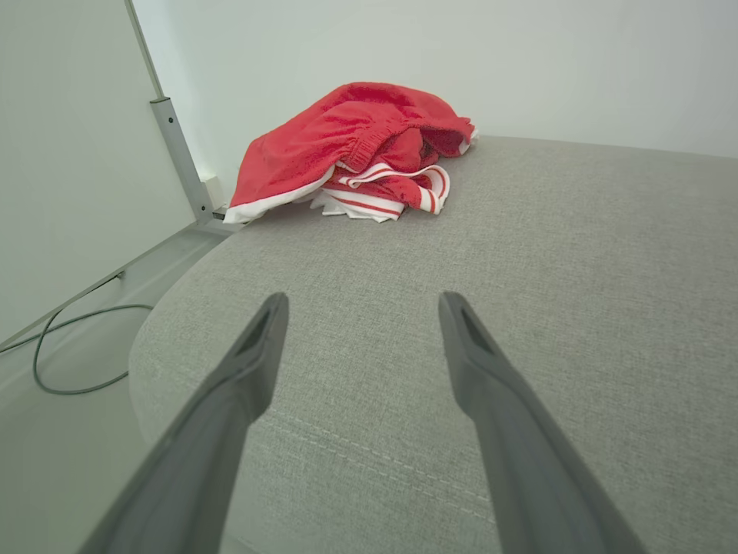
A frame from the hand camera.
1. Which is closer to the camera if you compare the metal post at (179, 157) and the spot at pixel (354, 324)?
the spot at pixel (354, 324)
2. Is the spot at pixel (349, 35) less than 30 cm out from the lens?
no
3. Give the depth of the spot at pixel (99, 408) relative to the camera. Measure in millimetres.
~638 mm
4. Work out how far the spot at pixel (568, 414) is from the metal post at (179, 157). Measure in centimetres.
~93.1 cm
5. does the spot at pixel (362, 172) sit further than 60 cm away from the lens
no
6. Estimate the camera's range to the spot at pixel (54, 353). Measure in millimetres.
~756 mm
